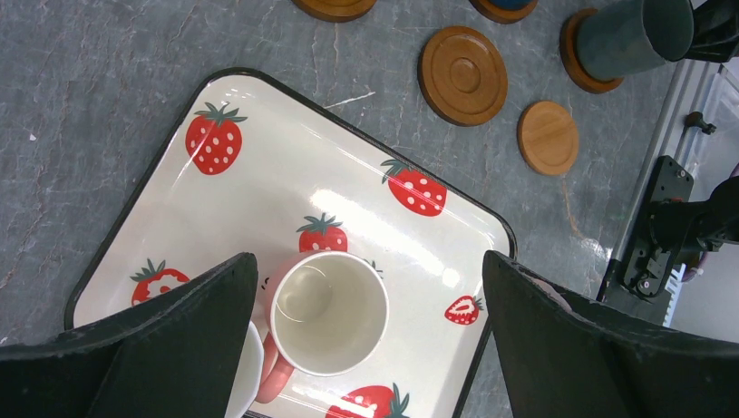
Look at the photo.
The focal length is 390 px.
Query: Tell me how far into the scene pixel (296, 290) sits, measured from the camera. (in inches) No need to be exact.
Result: The camera's distance to pixel (296, 290) comes out to 14 inches.
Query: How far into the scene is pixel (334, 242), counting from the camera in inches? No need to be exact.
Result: Pixel (334, 242) is at a depth of 15 inches.
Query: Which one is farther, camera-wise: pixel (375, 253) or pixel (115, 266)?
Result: For pixel (375, 253) versus pixel (115, 266), the deeper object is pixel (375, 253).
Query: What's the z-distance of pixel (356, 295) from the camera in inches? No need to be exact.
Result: The depth of pixel (356, 295) is 12 inches.
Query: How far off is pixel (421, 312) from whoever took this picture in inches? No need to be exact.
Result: In this image, the depth of pixel (421, 312) is roughly 16 inches.
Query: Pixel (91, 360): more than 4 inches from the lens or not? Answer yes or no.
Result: No.
